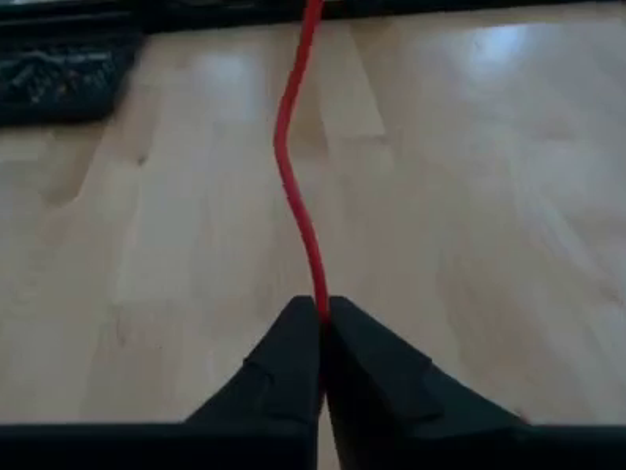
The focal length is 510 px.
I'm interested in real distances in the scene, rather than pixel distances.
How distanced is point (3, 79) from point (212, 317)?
323 millimetres

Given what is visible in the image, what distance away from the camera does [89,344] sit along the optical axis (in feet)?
0.807

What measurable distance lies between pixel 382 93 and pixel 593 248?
0.671 feet

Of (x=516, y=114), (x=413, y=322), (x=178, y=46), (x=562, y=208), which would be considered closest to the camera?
(x=413, y=322)

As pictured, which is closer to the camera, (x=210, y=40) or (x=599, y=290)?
(x=599, y=290)

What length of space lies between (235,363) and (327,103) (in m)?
0.247

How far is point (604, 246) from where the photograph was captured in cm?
29.2

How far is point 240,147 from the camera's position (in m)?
0.371

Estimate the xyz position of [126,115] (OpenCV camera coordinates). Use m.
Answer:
(-0.153, -0.098, 0.409)

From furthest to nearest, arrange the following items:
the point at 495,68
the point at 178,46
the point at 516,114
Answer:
the point at 178,46
the point at 495,68
the point at 516,114

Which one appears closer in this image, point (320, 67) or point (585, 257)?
point (585, 257)

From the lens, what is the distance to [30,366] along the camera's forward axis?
0.236m

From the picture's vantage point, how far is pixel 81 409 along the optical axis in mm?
221

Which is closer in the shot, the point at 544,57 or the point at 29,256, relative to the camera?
the point at 29,256

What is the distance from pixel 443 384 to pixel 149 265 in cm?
24.2

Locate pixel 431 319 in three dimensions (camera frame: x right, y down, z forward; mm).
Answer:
(57, 41, 256)

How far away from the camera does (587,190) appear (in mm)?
329

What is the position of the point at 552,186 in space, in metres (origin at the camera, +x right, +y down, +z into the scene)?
(0.148, -0.030, 0.331)

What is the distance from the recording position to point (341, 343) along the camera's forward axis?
8.5 cm

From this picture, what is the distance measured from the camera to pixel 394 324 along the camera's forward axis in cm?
25.5

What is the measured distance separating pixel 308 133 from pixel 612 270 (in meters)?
0.212

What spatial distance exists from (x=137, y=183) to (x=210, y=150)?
59 millimetres

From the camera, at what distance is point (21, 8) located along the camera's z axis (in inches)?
21.66
